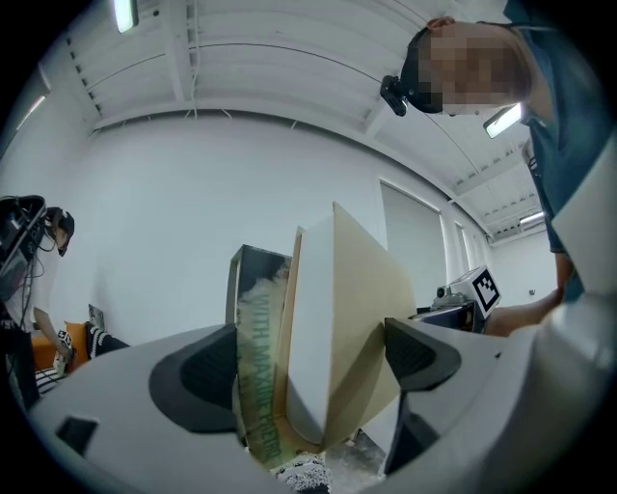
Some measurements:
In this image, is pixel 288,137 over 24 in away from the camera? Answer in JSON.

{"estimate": true}

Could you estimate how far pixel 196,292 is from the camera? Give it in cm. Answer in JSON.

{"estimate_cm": 71.1}

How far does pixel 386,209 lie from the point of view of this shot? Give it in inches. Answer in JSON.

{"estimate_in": 58.7}

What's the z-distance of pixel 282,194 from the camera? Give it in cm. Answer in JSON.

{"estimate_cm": 101.7}

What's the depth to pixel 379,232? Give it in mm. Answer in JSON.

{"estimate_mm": 1204}

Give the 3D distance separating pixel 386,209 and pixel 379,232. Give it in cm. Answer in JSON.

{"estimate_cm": 47.3}

